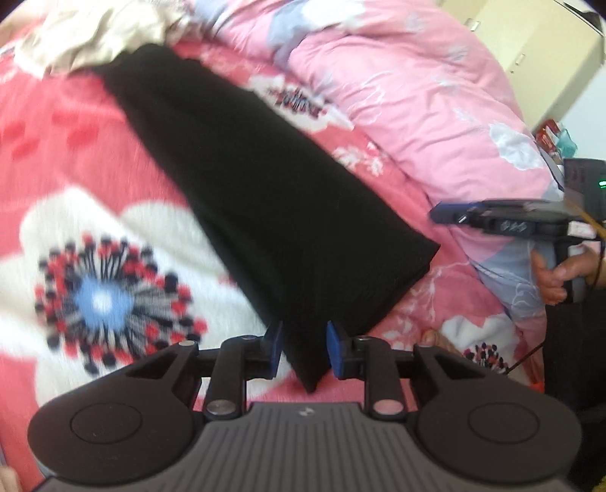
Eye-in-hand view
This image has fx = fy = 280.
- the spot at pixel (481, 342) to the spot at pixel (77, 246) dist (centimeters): 47.1
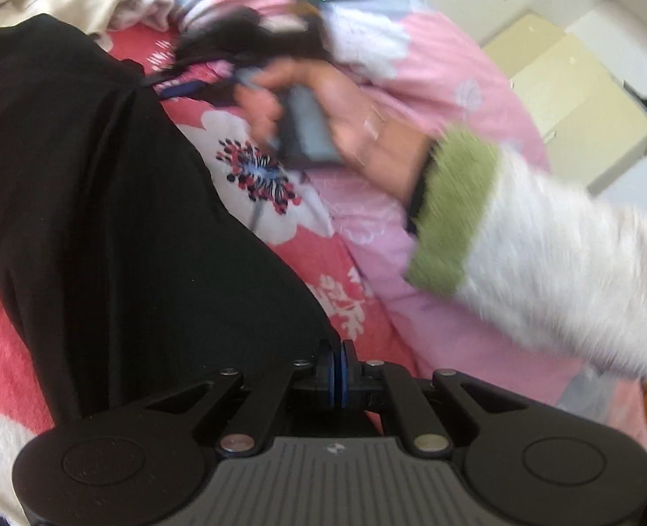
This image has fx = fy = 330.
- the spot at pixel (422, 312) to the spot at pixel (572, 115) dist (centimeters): 153.1
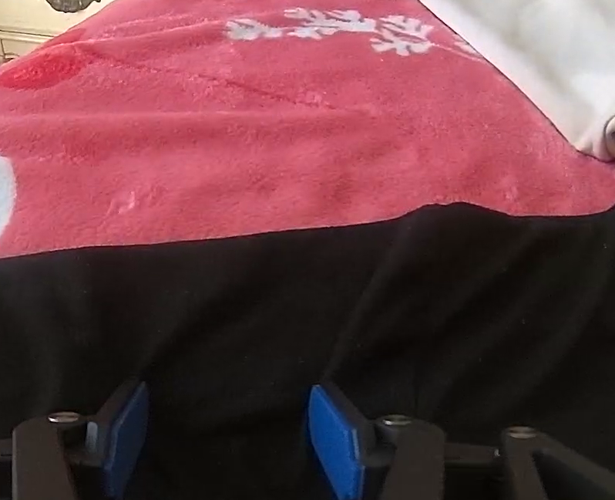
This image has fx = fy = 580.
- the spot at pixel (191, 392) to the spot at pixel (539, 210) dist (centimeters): 17.5
